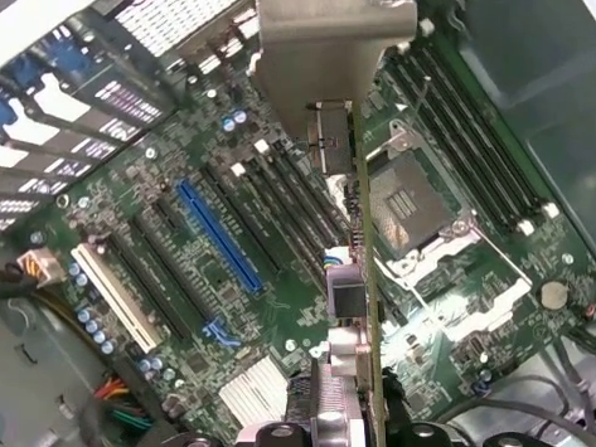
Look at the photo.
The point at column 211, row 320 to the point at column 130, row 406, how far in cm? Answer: About 7.6 cm.
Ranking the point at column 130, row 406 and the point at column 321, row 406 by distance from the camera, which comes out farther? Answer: The point at column 130, row 406 is deeper.
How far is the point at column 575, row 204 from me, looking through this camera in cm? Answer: It's roughly 32.1 cm from the lens.
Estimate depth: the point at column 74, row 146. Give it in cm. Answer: Estimated at 29.6 cm.
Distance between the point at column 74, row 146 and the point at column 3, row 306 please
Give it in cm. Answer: Close to 10.7 cm.
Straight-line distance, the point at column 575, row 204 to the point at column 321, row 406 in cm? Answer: Around 27.6 cm.
